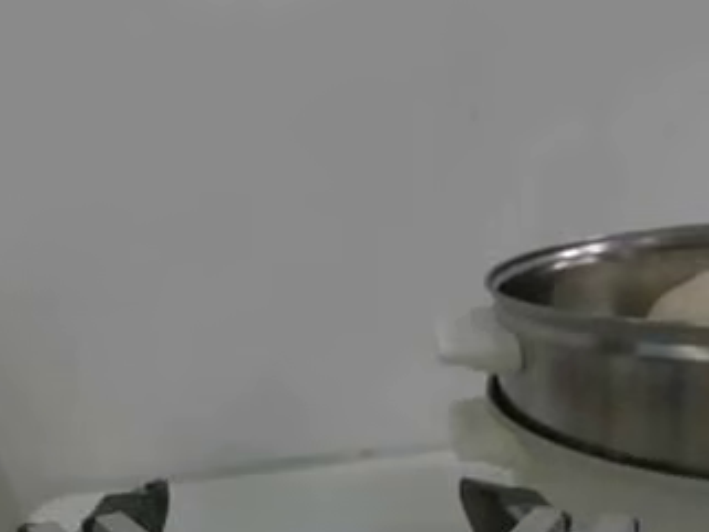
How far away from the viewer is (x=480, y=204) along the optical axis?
2.354 ft

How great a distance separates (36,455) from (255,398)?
238 millimetres

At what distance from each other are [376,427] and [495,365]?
1.137ft

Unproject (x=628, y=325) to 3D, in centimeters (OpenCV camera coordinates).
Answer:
(12.4, 2.8, 34.4)

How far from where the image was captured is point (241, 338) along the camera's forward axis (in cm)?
71.5

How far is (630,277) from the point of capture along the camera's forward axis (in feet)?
1.817

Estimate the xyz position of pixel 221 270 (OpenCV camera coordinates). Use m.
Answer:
(-0.131, 0.005, 0.704)

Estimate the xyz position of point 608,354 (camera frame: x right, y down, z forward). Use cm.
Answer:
(11.9, 4.2, 35.4)

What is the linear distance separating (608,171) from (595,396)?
1.340 feet

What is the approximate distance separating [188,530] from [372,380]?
233mm

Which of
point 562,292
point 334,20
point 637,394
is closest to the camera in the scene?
point 637,394

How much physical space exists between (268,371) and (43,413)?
0.777ft

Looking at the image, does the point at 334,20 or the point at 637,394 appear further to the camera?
the point at 334,20

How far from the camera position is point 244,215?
27.53 inches

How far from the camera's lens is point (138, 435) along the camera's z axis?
71.9 centimetres

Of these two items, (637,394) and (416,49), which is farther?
(416,49)

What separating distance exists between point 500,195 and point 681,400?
404 millimetres

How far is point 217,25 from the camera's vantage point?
0.674 metres

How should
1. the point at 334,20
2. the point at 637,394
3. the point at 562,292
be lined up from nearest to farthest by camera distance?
the point at 637,394 → the point at 562,292 → the point at 334,20

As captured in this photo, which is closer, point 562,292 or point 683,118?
point 562,292

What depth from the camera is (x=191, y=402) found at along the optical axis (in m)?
0.720

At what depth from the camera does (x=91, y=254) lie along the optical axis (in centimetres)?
69.1

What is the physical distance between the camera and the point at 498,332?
42.7 centimetres
